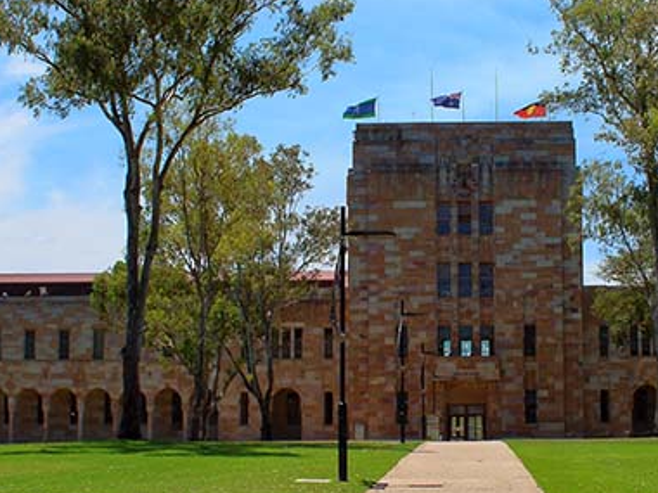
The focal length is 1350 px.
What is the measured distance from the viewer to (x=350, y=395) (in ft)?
248

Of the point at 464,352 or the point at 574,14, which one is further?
the point at 464,352

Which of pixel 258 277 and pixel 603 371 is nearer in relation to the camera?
pixel 258 277

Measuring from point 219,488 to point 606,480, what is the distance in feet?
22.9

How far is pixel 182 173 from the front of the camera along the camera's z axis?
57.6 m

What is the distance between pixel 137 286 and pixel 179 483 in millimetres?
19840

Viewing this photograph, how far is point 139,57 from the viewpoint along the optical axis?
41685mm

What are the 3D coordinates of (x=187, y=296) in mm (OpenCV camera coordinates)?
(-6531, 2341, 63979)

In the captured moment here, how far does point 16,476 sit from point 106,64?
18076mm

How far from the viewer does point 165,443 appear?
42493mm

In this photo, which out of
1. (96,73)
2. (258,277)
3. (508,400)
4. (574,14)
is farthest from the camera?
(508,400)

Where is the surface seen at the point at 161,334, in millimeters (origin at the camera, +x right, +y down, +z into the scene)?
(-7755, 4126, 64249)

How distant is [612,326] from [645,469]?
42.8 m

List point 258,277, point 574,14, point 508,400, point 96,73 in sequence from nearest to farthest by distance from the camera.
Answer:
point 96,73 → point 574,14 → point 258,277 → point 508,400

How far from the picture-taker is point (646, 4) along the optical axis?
158 ft

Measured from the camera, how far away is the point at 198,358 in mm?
61811

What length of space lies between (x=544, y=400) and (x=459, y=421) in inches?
190

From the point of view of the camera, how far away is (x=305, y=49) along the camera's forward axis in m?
43.3

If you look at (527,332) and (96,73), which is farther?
(527,332)

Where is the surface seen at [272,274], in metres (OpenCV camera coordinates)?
(-2.57, 1.28, 63.04)

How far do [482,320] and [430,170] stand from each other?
9.03 m

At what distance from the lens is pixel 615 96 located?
50.4m

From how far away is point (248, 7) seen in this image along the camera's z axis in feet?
140
